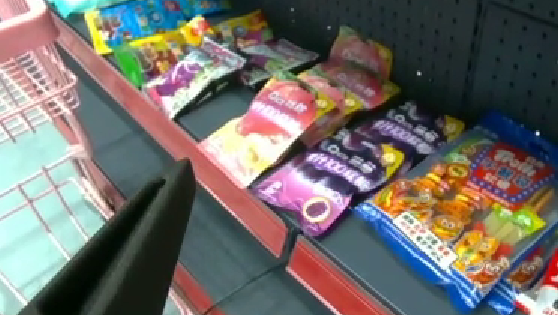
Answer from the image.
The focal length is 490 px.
Prompt: Quick one: depth of the blue bag seen at (x=480, y=209) (centimetres)? Format: JSON
Response: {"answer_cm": 48.6}

Prompt: How far is pixel (x=242, y=177) from where the picture was taken (centimetres)? Format: JSON
Response: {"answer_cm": 62.4}

Prompt: Is it pixel (x=228, y=308) or pixel (x=377, y=203) that's farther from the camera? Format: JSON
Response: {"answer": "pixel (x=228, y=308)"}

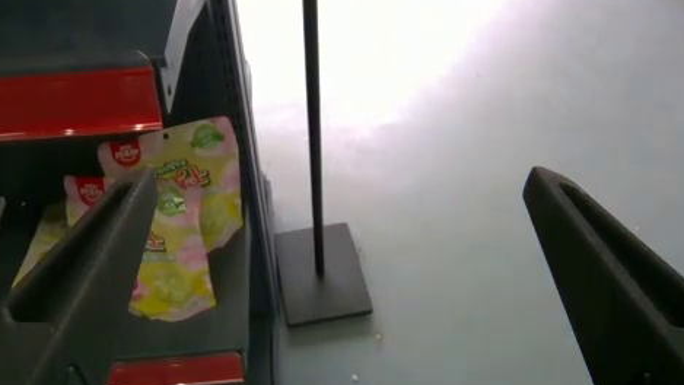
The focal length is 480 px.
Prompt: Quick one: depth of pixel (x=671, y=375) (centimetres)? Format: JSON
Response: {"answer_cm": 7.9}

Prompt: How far is pixel (x=166, y=73) from where the picture was taken (centimetres)? Format: JSON
Response: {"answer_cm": 31.3}

Prompt: Is it the sign stand seen at (x=323, y=273) or the grey floor seen at (x=495, y=111) that's farther from the camera? Format: JSON
Response: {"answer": "grey floor"}

